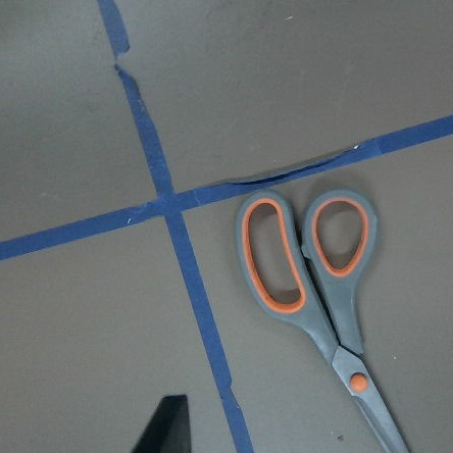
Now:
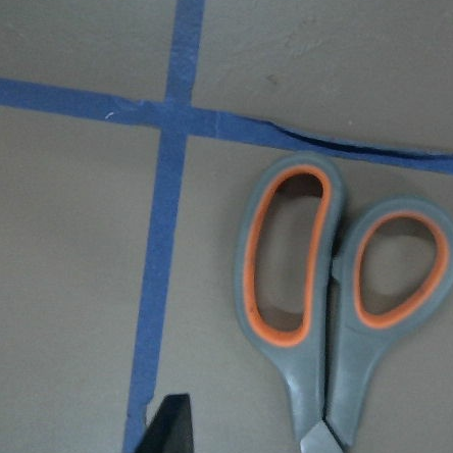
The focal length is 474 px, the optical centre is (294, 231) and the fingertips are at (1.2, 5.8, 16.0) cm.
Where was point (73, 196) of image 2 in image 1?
[128, 279]
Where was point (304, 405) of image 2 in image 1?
[323, 341]
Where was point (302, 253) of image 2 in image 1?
[281, 251]
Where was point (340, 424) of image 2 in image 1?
[350, 343]
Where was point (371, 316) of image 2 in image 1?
[340, 270]
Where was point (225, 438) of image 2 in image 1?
[288, 384]
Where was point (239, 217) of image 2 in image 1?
[234, 247]
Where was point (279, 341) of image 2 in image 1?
[291, 309]
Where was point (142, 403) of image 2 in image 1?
[226, 387]
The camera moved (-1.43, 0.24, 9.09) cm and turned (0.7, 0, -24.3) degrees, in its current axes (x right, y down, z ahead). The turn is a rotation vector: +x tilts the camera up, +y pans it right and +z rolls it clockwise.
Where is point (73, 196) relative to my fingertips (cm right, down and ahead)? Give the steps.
Same point in image 1: (128, 279)
Lens distortion: small
With the camera's turn undone = (128, 279) rotated by (-0.7, 0, 24.3) degrees = (122, 212)
Parallax in x = 122 - 73 = 49 px
Pixels from centre = 122 - 294 = -172 px
Depth = (focal length * move right - pixels from centre * move ahead) / parallax = (474 * (-1.43) - (-172) * 9.09) / 49 = (-677.82 - (-1563.48)) / 49 = 885.66 / 49 = 18.1 cm
Right of the camera = (x - centre x) * depth / focal length = (73 - 294) * 18.1 / 474 = -8.4 cm
Down from the camera = (y - centre y) * depth / focal length = (196 - 231) * 18.1 / 474 = -1.3 cm
From the fingertips = (right, down, depth) - fingertips = (-8.4, -1.3, 18.1) - (1.2, 5.8, 16.0) = (-9.6, -7.1, 2.1) cm
Would closing now pinch that exact spot? no
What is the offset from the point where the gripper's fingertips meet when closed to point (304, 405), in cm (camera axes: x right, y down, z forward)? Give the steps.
Same point in image 1: (323, 341)
Lens distortion: small
With the camera's turn undone = (323, 341) rotated by (-0.7, 0, 24.3) degrees = (274, 349)
Parallax in y = 349 - 405 = -56 px
Pixels from centre = 349 - 231 = 118 px
Depth = (focal length * move down - pixels from centre * move ahead) / parallax = (474 * 0.24 - 118 * 9.09) / (-56) = (113.76 - 1072.62) / (-56) = -958.86 / (-56) = 17.1 cm
Right of the camera = (x - centre x) * depth / focal length = (304 - 294) * 17.1 / 474 = 0.4 cm
Down from the camera = (y - centre y) * depth / focal length = (405 - 231) * 17.1 / 474 = 6.3 cm
From the fingertips = (right, down, depth) - fingertips = (0.4, 6.3, 17.1) - (1.2, 5.8, 16.0) = (-0.8, 0.5, 1.1) cm
Would closing now pinch that exact spot? maybe
